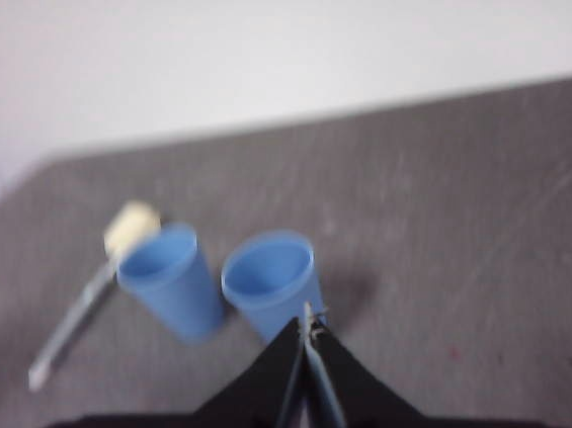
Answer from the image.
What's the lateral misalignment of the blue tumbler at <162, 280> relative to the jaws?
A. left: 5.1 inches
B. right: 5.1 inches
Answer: A
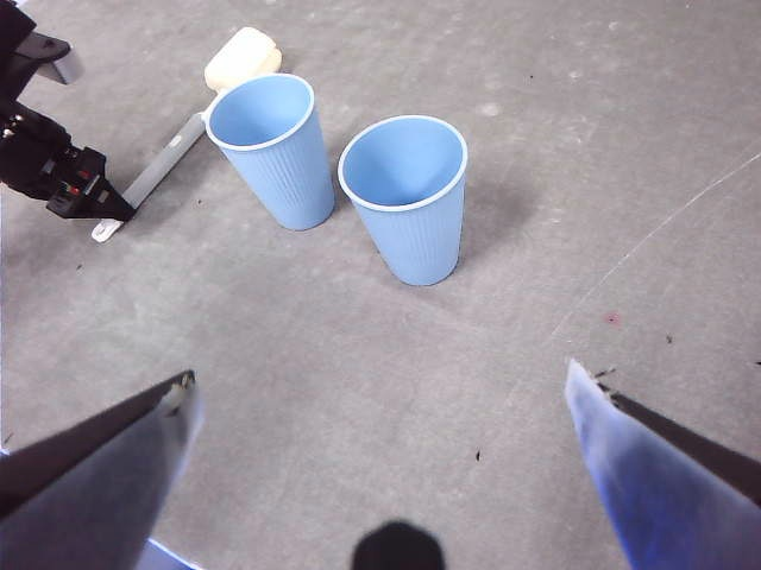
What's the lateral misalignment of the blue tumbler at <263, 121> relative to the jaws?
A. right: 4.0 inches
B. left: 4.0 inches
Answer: B
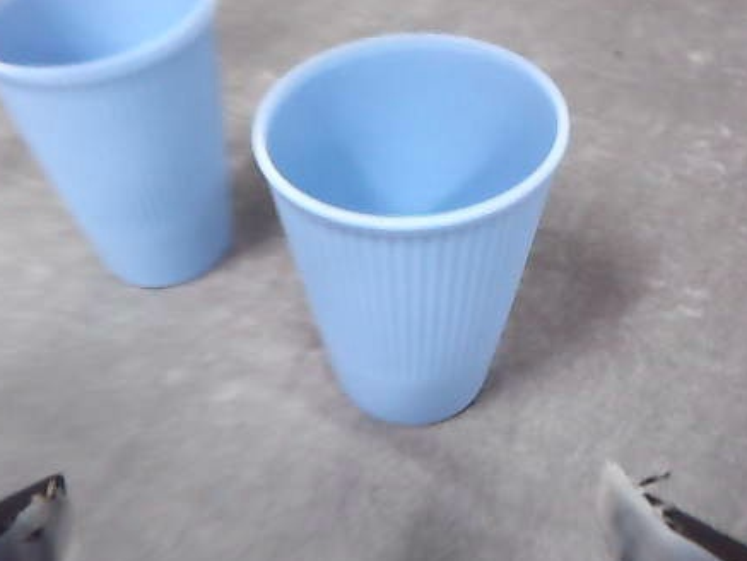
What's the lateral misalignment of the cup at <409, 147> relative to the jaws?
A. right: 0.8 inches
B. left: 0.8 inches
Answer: A
